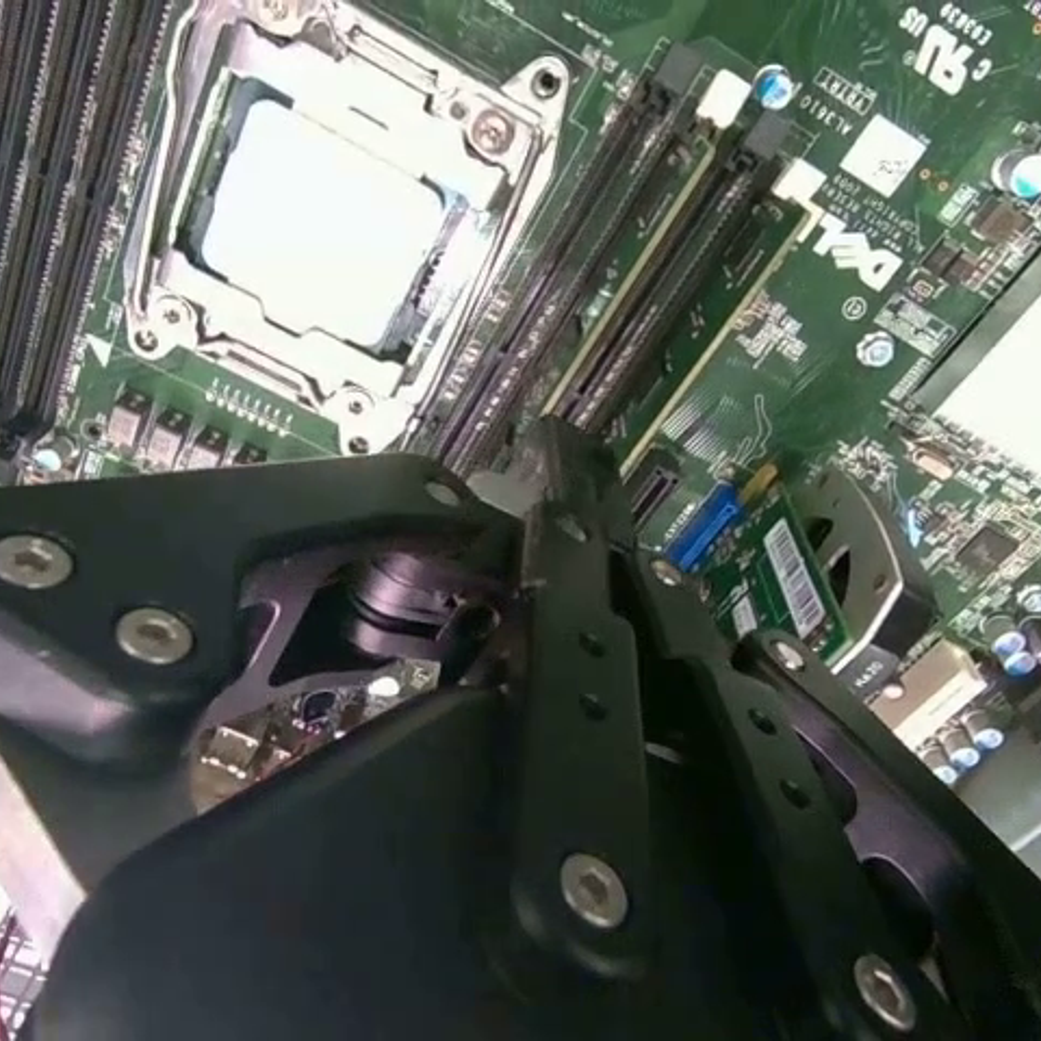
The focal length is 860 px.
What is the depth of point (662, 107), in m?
0.158
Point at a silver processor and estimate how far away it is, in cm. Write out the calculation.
Location: (324, 217)
Edges: (219, 181), (411, 285)
Size in pixels = sqrt((411 - 219)^2 + (285 - 181)^2) = 218 px
True size: about 4.5 cm
Depth = focal length * true size / size in pixels = 860 * 4.5 / 218 = 17.8 cm
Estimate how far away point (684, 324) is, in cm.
18.3
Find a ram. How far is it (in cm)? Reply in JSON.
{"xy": [675, 274], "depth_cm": 18.5}
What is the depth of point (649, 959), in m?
0.062
